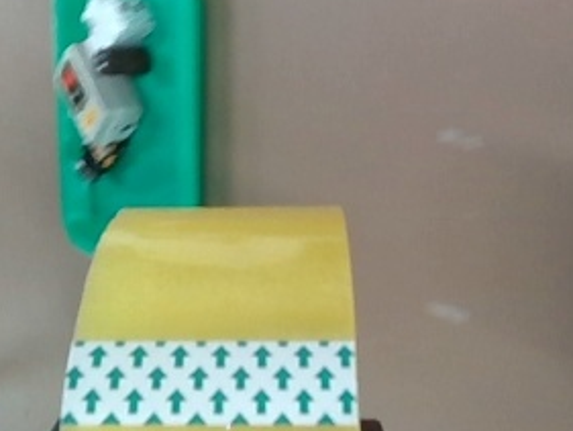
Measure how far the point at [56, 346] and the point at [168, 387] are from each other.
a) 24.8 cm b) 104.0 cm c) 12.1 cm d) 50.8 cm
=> b
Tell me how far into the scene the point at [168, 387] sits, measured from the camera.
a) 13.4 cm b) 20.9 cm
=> a
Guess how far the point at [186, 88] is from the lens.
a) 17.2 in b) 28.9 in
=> b
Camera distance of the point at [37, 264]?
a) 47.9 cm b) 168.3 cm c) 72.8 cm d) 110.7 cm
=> d
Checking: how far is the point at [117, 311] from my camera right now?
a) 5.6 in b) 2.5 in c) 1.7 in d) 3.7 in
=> a
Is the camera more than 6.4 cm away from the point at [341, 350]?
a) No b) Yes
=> b
